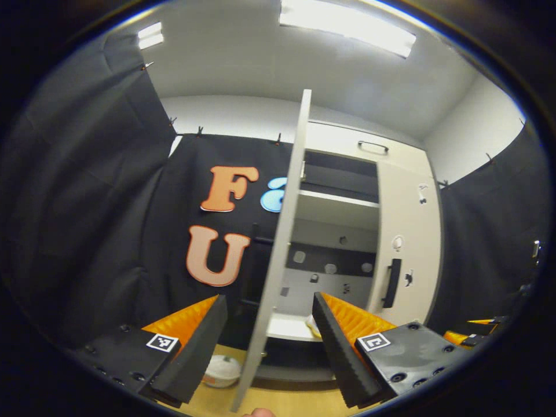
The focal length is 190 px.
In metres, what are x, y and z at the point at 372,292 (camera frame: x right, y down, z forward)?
(0.245, 0.242, 0.384)

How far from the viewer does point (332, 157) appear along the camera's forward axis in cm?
56.8

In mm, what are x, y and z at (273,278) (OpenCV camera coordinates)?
(-4, 89, 195)

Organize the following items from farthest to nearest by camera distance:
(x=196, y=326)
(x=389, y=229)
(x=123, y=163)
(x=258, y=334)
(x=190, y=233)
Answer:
(x=190, y=233)
(x=123, y=163)
(x=389, y=229)
(x=258, y=334)
(x=196, y=326)

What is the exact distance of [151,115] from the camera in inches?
27.74

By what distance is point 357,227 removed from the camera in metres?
0.664

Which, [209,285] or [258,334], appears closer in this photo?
[258,334]

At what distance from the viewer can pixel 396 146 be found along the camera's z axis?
0.569 metres

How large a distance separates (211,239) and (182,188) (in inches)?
15.20

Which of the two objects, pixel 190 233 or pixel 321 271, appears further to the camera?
pixel 190 233

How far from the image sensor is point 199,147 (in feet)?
3.668

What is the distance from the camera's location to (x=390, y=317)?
35.4 cm

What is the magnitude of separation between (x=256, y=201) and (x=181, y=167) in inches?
21.29

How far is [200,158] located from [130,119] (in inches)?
22.05

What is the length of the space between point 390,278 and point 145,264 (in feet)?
3.404

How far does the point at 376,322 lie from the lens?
84 mm

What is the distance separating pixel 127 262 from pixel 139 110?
84.9 centimetres

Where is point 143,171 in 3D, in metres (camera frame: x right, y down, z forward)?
(-0.688, -0.224, 0.757)

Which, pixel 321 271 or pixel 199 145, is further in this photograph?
pixel 199 145

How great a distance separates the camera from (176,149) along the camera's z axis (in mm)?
1050

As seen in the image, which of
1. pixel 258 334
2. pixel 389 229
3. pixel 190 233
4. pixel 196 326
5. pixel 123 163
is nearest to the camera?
pixel 196 326

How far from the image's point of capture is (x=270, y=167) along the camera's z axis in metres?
1.038

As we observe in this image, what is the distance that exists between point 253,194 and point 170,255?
1.940ft
